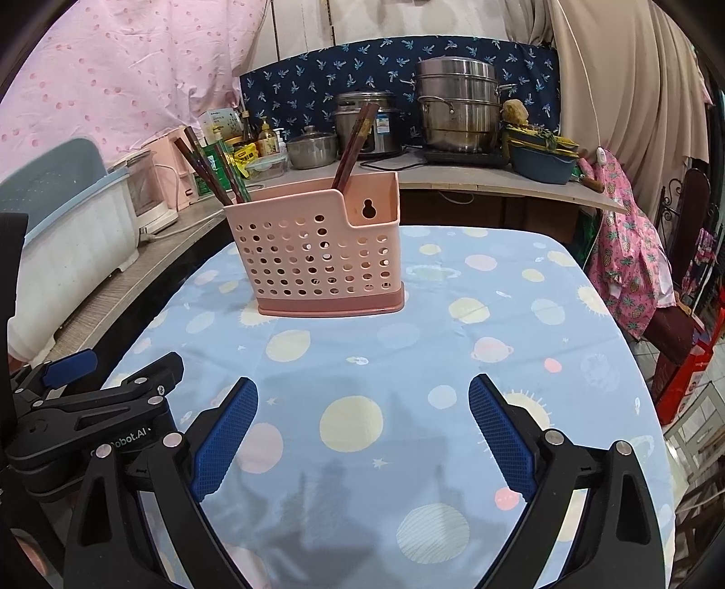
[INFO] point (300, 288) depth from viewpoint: 31.0cm
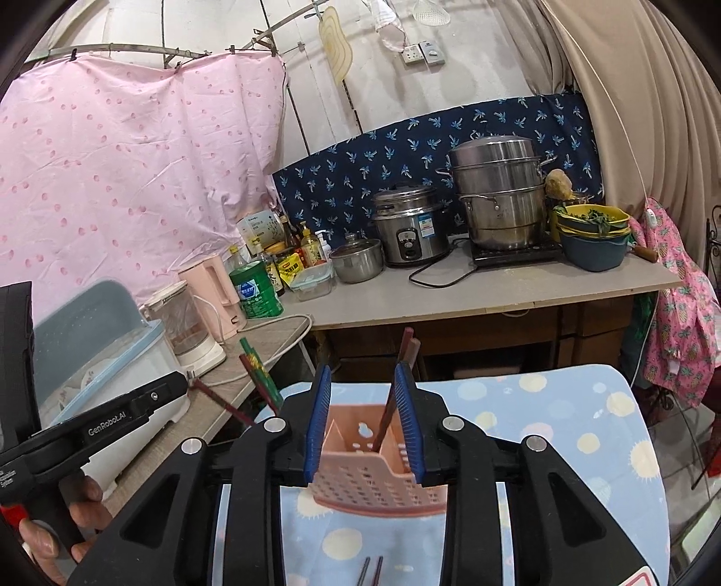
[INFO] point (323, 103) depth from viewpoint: 106.7cm
